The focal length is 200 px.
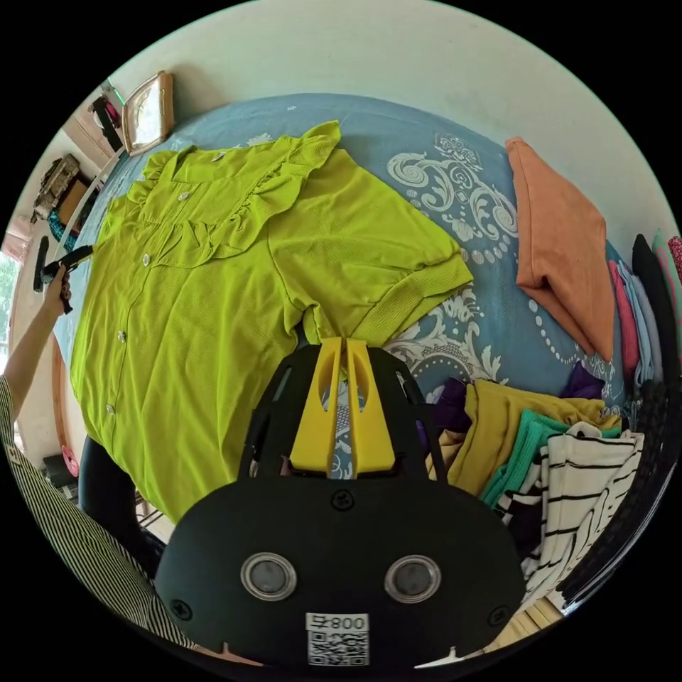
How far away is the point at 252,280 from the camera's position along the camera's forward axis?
21.6 cm

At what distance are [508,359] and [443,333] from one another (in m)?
0.106

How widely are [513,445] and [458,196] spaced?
354mm

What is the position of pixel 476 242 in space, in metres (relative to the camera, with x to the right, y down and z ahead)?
(0.190, -0.153, 0.229)

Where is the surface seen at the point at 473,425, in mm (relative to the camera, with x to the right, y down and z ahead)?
(124, 75, 161)

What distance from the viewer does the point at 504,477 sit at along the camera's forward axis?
11.6cm

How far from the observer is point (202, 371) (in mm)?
212

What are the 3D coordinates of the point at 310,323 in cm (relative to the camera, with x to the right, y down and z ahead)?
(-3.7, -2.6, 20.8)

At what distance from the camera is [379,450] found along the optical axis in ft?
0.207

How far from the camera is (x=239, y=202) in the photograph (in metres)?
0.231

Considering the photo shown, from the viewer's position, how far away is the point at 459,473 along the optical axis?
0.151 meters

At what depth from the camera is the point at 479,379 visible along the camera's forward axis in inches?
7.75

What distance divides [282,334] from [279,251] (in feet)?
0.338

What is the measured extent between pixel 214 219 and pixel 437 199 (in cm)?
34.2

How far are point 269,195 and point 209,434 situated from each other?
0.333 metres

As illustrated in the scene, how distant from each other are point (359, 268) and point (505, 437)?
0.762 ft

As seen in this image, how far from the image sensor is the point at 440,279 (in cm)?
21.0

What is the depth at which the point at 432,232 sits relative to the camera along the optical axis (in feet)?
0.729
